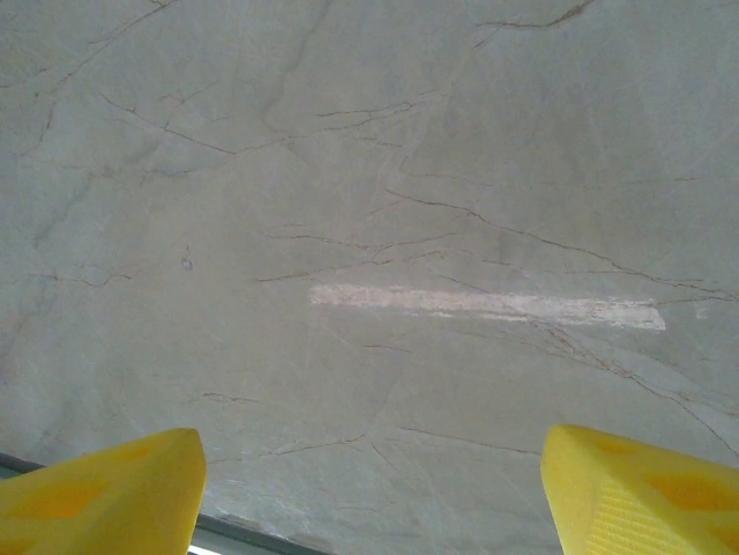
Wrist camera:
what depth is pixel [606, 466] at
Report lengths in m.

0.071

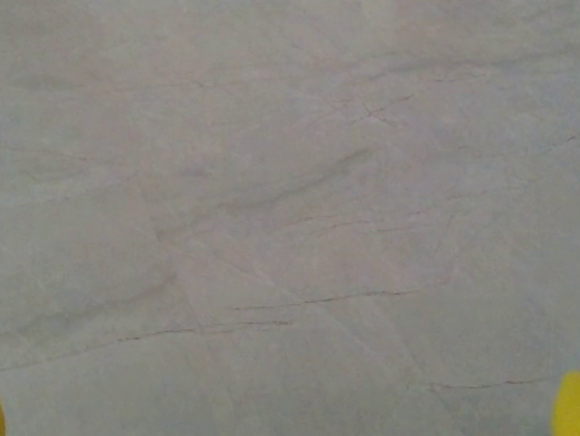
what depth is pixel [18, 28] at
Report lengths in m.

0.325

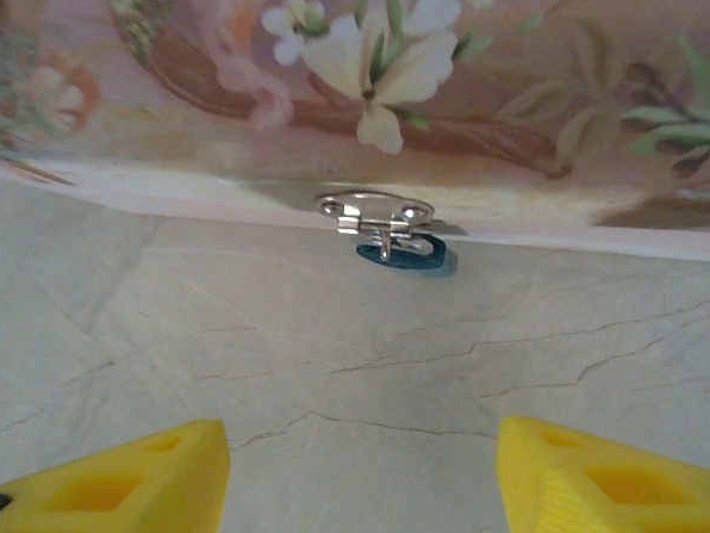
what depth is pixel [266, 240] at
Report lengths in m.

0.174

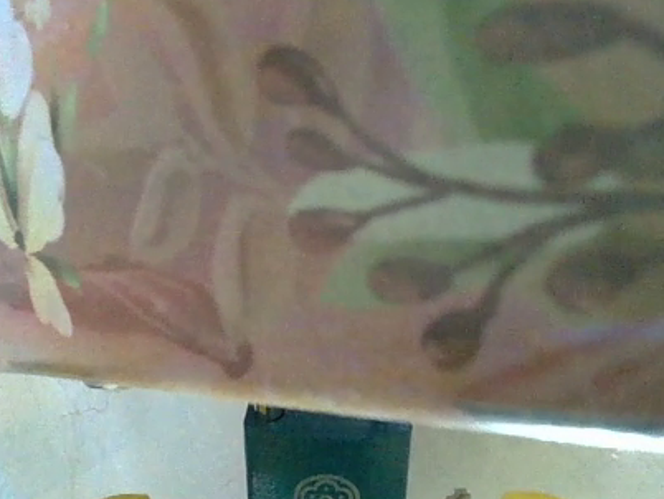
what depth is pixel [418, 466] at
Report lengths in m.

0.159

